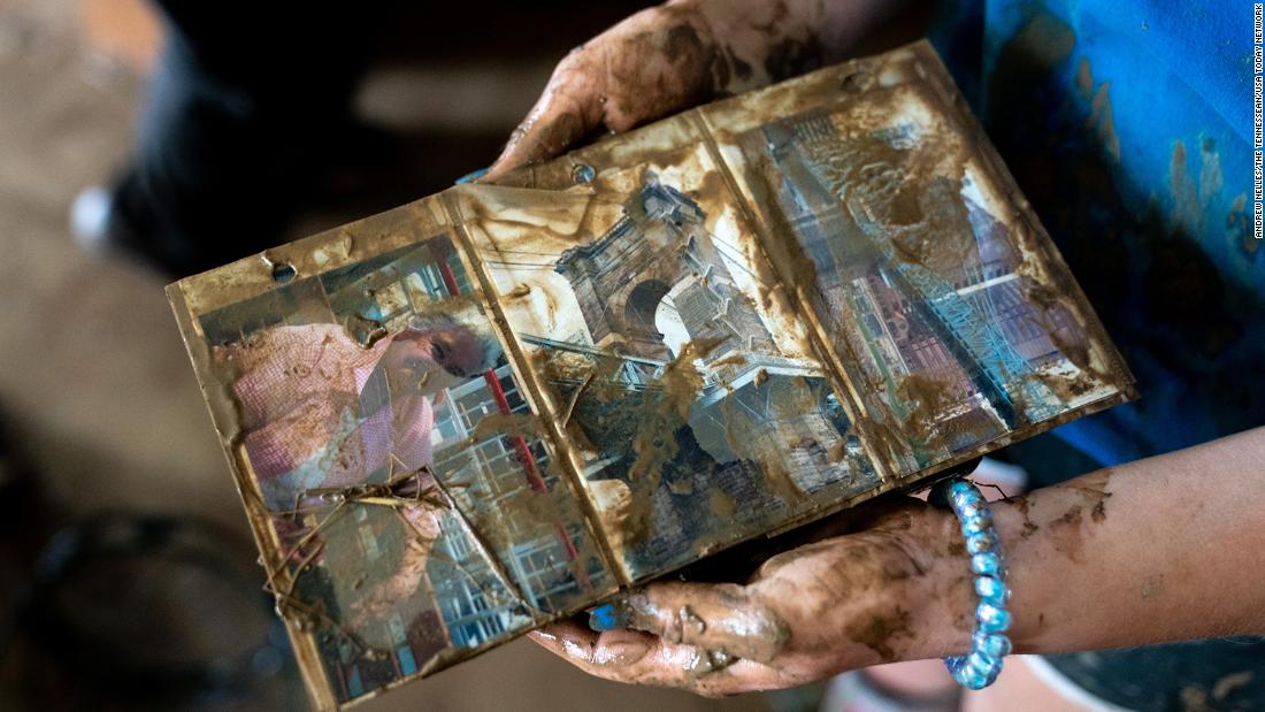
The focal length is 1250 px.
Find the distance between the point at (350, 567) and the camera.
402mm
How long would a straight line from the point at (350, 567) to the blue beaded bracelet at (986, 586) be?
207mm
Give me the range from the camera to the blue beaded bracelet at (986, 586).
407mm
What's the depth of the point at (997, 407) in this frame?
436mm
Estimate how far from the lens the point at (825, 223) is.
460mm
